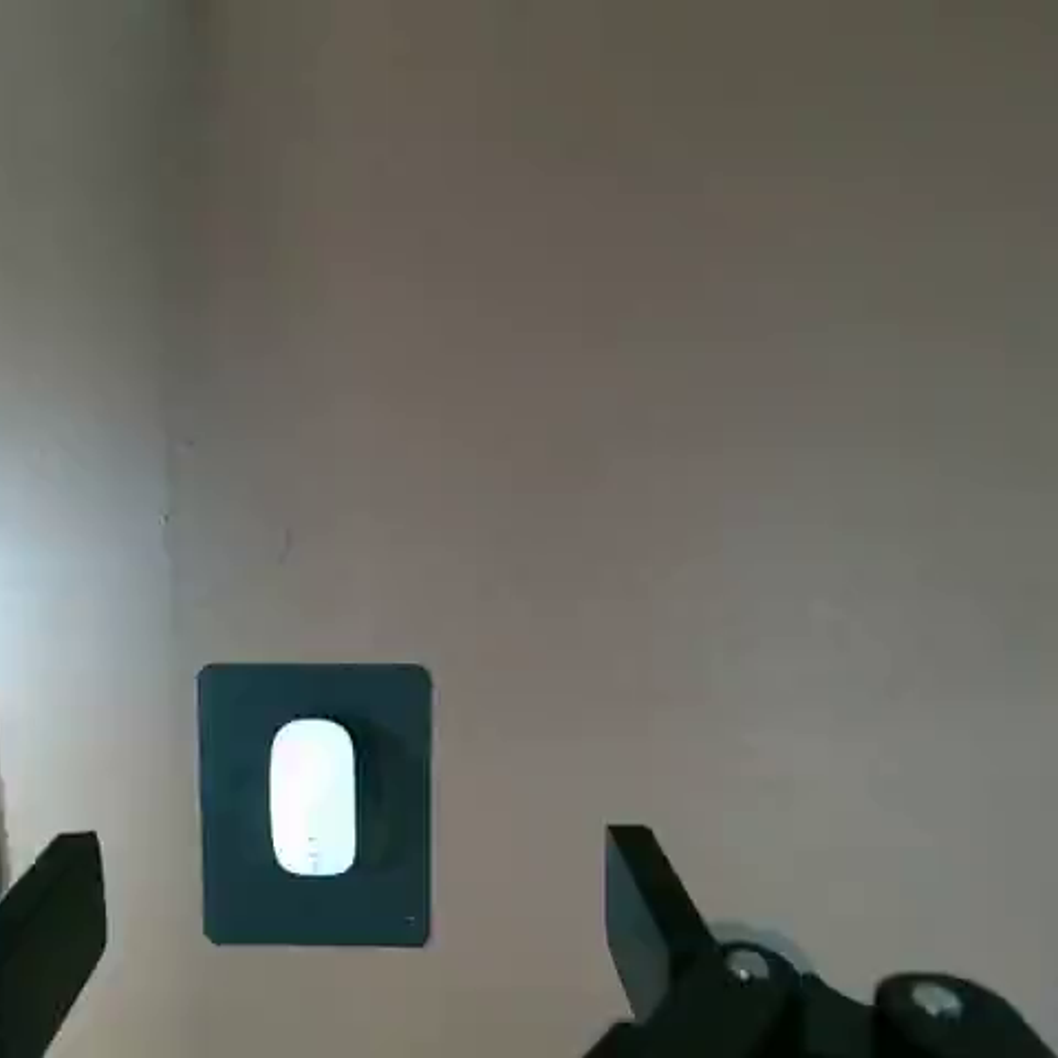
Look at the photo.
Check whether the width of the white mouse at x=314, y=754 is under 10 cm.
A) Yes
B) No
Answer: A) Yes
